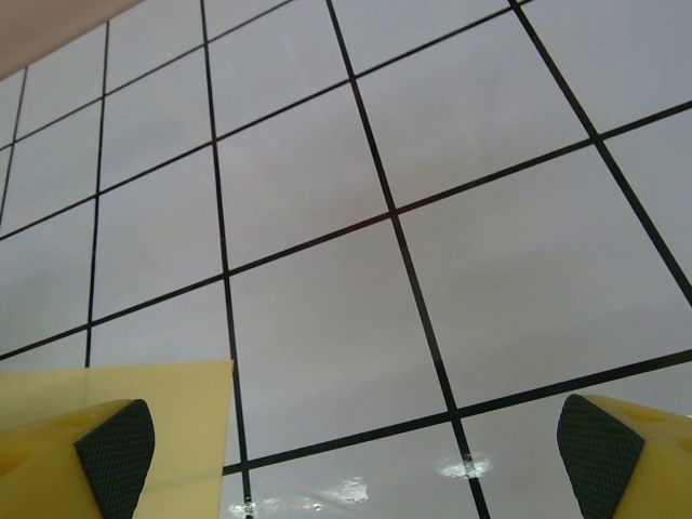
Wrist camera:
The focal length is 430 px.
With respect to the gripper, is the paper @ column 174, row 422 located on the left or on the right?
left
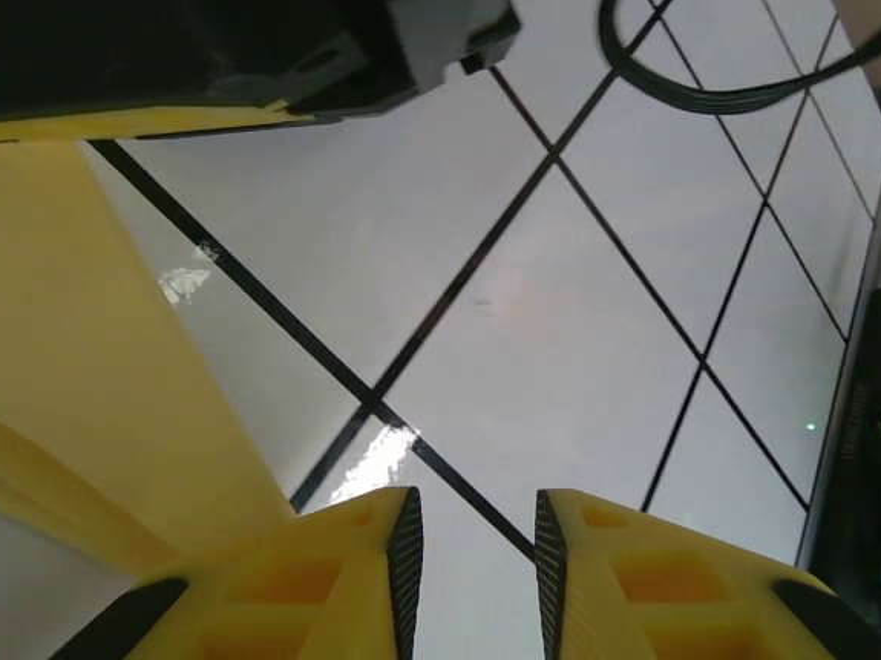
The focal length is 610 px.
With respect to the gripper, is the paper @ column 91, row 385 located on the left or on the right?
left
